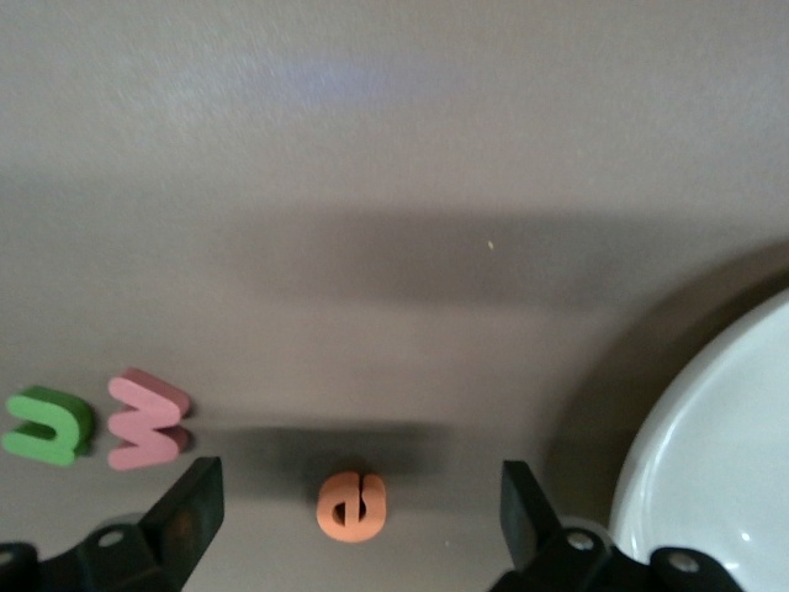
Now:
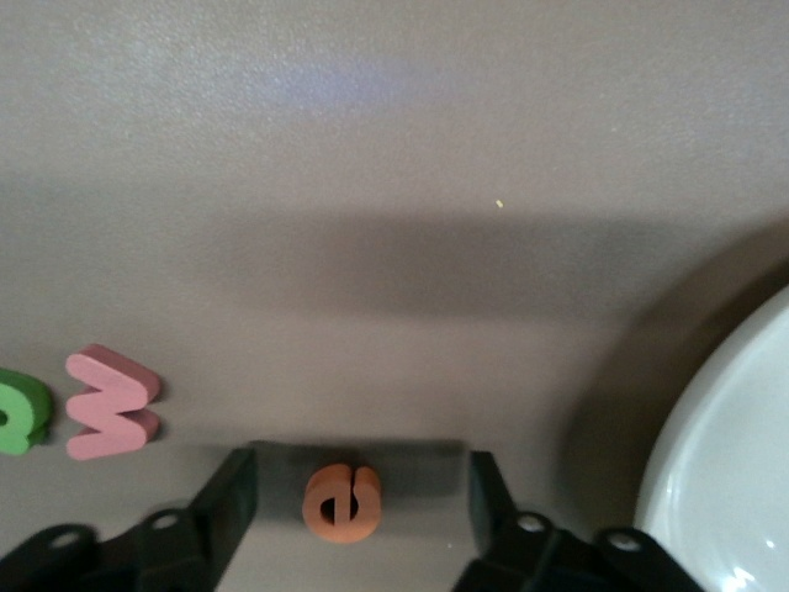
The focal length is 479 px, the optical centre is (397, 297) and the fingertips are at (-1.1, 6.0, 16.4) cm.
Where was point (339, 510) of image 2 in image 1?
[349, 513]
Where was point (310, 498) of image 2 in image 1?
[322, 503]
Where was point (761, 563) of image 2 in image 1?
[738, 556]
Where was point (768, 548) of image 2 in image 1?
[744, 541]
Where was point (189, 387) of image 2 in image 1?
[215, 403]
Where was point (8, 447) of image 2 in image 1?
[55, 458]
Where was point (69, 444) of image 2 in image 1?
[110, 456]
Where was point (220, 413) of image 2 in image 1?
[243, 424]
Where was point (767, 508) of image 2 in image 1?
[742, 506]
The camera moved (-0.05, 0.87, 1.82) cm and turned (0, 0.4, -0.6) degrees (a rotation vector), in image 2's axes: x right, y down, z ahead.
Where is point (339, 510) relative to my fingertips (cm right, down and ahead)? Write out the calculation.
Same point in image 1: (349, 513)
Lens distortion: small
Without the rotation = (349, 513) rotated by (0, -0.4, 0.6) degrees = (343, 513)
Shift in x = 343 - 339 = 4 px, too small to triangulate
Depth ≈ 15.3 cm
Right of the camera = (x - centre x) · depth / focal length = (339 - 397) · 15.3 / 479 = -1.9 cm
Down from the camera = (y - centre y) · depth / focal length = (510 - 297) · 15.3 / 479 = 6.8 cm
Offset = (right, down, depth) - fingertips = (-1.9, 6.8, 15.3) - (-1.1, 6.0, 16.4) = (-0.8, 0.8, -1.1) cm
Would the fingertips close on that exact spot? yes
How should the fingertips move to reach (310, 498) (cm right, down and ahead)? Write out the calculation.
Same point in image 1: (322, 503)
Lens distortion: small
Without the rotation = (322, 503) rotated by (0, -0.4, 0.6) degrees = (316, 502)
Shift in x = 316 - 310 = 6 px, too small to triangulate
Depth ≈ 15.2 cm
Right of the camera = (x - centre x) · depth / focal length = (310 - 397) · 15.2 / 479 = -2.8 cm
Down from the camera = (y - centre y) · depth / focal length = (498 - 297) · 15.2 / 479 = 6.4 cm
Offset = (right, down, depth) - fingertips = (-2.8, 6.4, 15.2) - (-1.1, 6.0, 16.4) = (-1.7, 0.4, -1.2) cm
Would the fingertips close on that exact spot? yes
